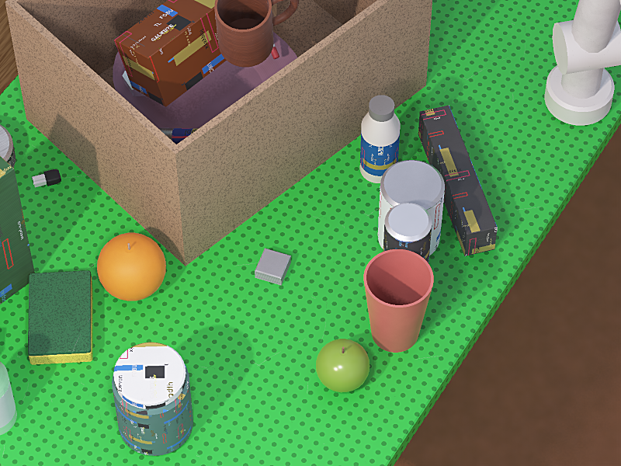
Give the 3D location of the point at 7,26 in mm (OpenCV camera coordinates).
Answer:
(-456, -310, 3079)

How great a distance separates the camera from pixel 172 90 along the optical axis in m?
2.400

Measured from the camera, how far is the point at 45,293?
2.362 meters

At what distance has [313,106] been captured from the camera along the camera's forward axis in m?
2.390

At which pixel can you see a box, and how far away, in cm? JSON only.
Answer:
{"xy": [171, 49], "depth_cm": 237.2}

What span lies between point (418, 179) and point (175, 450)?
415 mm

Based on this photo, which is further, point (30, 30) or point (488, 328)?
point (488, 328)

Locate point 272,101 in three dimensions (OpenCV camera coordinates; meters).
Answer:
(-0.043, -0.149, 2.313)

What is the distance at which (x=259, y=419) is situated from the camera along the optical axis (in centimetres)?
229.6

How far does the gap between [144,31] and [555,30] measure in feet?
1.624

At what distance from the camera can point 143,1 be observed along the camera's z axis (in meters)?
2.543

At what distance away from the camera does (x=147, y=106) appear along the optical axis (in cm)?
246.6

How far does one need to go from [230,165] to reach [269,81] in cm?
11.3

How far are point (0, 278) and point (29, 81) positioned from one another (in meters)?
0.257

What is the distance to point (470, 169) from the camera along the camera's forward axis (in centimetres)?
243.7

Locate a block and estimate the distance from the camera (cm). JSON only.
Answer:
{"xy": [272, 266], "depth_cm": 239.4}

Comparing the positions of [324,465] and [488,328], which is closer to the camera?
[324,465]

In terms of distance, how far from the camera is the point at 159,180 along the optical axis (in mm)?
2316

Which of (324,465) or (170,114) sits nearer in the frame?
(324,465)
